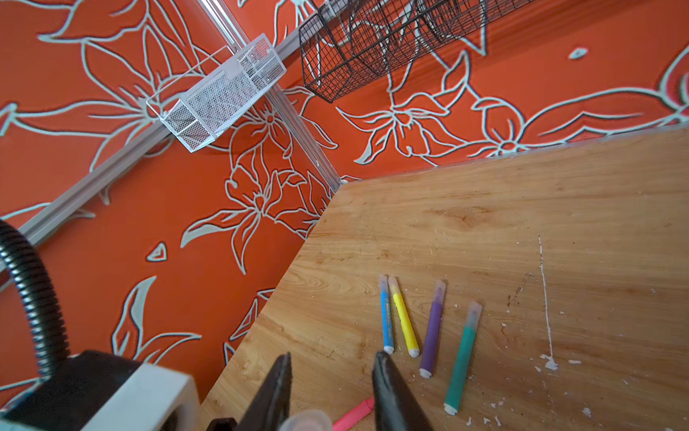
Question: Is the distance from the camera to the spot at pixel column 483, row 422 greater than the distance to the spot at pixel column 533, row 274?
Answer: no

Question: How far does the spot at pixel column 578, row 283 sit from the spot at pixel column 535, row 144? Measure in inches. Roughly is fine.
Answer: ~12 inches

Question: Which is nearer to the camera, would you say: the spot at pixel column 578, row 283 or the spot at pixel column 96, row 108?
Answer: Looks like the spot at pixel column 578, row 283.

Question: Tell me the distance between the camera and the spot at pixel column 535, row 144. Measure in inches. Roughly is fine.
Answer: Roughly 21 inches from the viewpoint.

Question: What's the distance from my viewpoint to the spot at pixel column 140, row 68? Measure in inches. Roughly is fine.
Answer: That's 21 inches.

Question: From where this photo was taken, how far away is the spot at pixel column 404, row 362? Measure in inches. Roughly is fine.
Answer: About 15 inches from the camera.

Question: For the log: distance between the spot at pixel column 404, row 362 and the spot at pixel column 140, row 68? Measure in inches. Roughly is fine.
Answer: My estimate is 28 inches.

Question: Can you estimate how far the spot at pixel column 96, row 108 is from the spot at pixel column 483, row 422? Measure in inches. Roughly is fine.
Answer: ~30 inches

